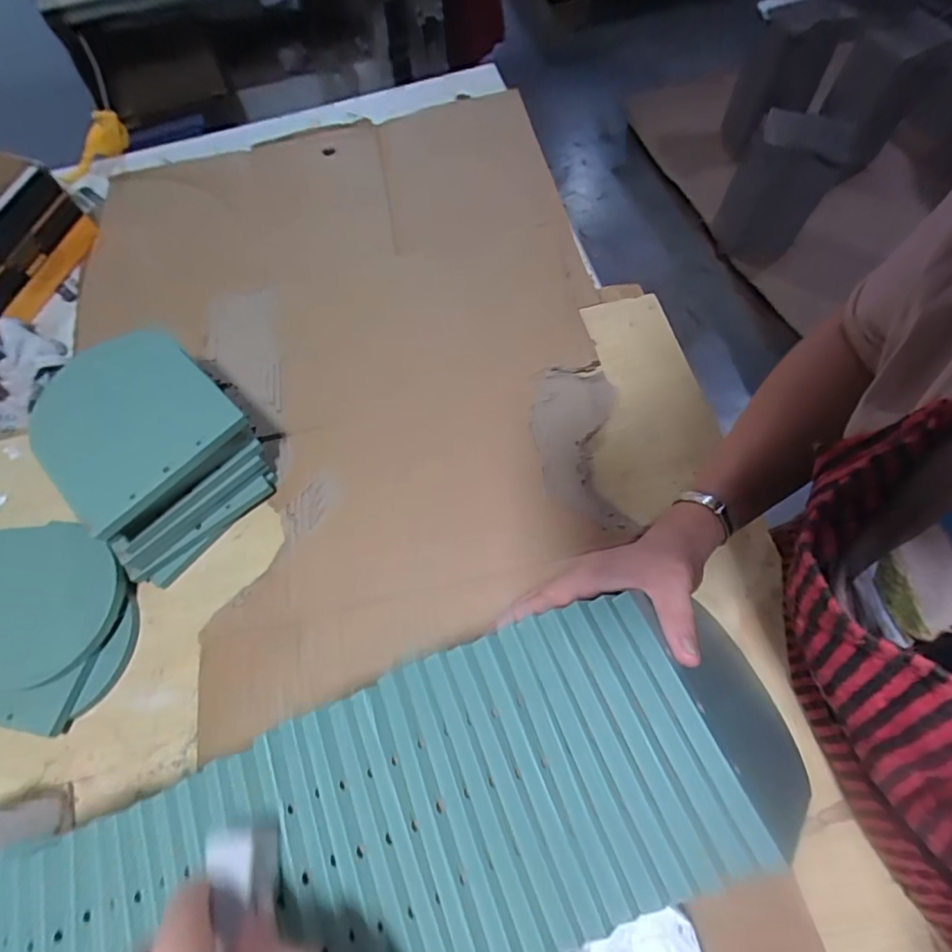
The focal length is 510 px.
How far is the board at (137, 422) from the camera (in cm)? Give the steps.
Opposite edges: (61, 495), (198, 366)
True size ≈ 15.9 cm
Apparent size = √((198 - 61)² + (495 - 366)²) = 188 px
Distance = focal length · true size / apparent size = 510 · 15.9 / 188 = 43.1 cm
